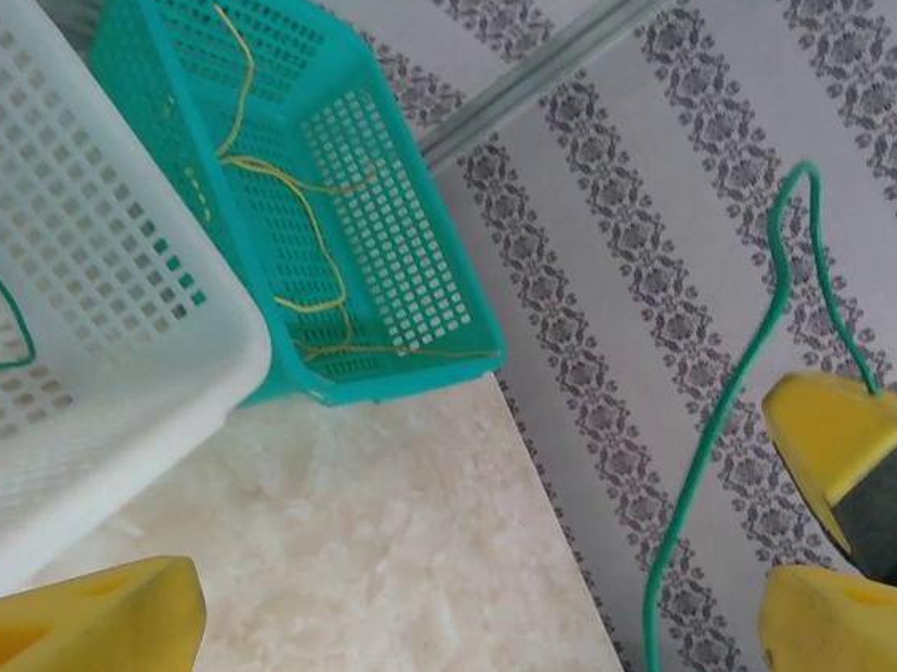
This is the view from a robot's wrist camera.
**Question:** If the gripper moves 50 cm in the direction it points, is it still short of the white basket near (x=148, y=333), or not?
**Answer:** No.

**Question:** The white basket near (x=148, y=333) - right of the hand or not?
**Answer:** No.

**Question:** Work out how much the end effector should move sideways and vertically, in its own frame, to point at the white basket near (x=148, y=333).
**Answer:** Left: 17.5 cm; down: 5.8 cm.

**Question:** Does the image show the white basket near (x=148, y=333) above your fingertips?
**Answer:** Yes.

